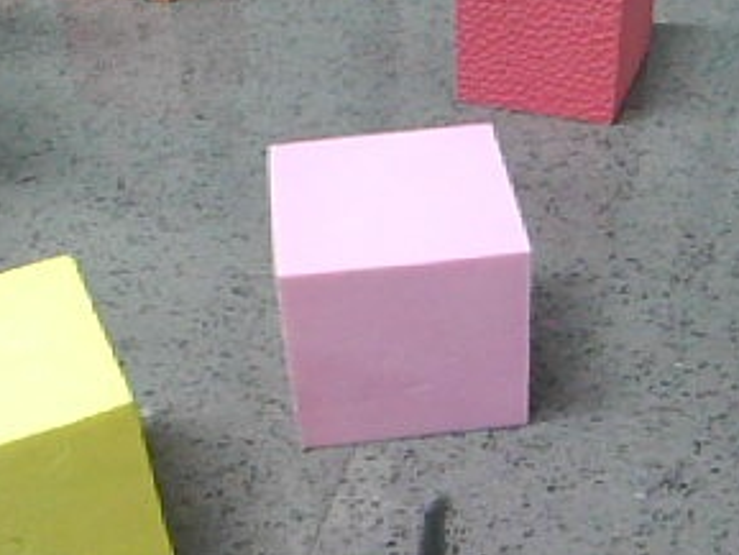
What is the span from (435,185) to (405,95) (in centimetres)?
16.5

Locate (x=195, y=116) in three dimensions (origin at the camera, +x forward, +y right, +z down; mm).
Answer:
(482, -66, -61)

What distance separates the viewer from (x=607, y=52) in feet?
1.453

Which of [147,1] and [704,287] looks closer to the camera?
[704,287]

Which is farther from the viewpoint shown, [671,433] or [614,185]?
[614,185]

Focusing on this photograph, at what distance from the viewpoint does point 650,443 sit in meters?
0.332

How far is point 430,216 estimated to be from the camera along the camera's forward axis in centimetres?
31.6

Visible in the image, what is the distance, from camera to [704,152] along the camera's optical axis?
442 mm

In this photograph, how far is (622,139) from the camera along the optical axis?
452mm

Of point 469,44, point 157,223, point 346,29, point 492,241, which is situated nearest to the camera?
point 492,241

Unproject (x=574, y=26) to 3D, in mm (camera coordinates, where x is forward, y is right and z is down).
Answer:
(442, 71, -86)

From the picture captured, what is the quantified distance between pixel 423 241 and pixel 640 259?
0.114 m

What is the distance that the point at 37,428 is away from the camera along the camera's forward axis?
10.29 inches

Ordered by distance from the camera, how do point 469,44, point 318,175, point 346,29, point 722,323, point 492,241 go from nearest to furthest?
1. point 492,241
2. point 318,175
3. point 722,323
4. point 469,44
5. point 346,29

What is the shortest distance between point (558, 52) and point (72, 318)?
8.93 inches

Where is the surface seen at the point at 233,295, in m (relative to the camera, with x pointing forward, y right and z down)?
(0.393, -0.042, 0.006)

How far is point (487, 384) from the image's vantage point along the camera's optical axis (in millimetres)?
329

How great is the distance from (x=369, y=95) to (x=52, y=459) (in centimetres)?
25.5

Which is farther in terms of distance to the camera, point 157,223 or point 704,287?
point 157,223

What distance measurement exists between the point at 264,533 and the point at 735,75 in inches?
10.85

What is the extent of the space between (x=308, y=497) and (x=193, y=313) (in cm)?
8.8

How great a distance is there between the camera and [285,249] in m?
0.308

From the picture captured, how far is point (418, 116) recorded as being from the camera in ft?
1.551
